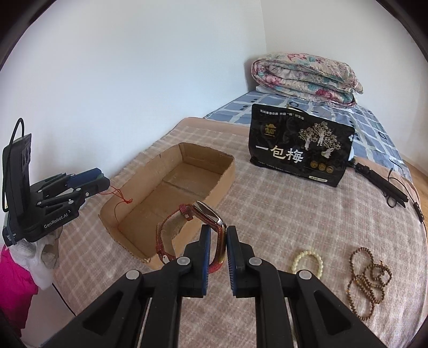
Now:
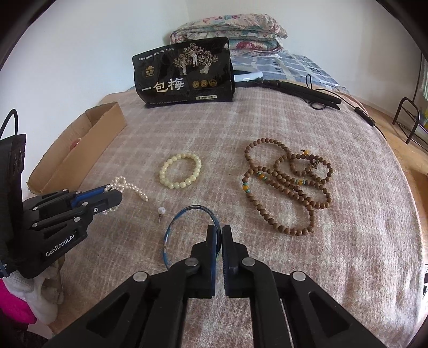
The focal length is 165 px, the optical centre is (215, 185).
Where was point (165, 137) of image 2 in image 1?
[289, 223]
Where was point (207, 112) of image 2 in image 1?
[320, 200]
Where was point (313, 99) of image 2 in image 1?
[389, 193]
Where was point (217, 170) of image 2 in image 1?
[333, 273]
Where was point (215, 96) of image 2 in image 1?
[326, 181]
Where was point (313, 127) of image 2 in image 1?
[387, 231]
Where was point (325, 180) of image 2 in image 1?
[385, 284]
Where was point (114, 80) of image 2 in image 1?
[197, 101]
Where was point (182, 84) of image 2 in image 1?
[301, 159]
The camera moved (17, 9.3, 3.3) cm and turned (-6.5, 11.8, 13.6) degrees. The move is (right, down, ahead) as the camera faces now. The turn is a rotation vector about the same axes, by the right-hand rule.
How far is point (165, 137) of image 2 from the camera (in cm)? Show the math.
Match in image 1: (289, 223)
Lens distortion: too large to triangulate
Depth by eye: about 26.7 cm
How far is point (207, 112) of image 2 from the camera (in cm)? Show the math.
Match in image 1: (320, 200)
Lens distortion: too large to triangulate
Depth by eye: about 30.2 cm
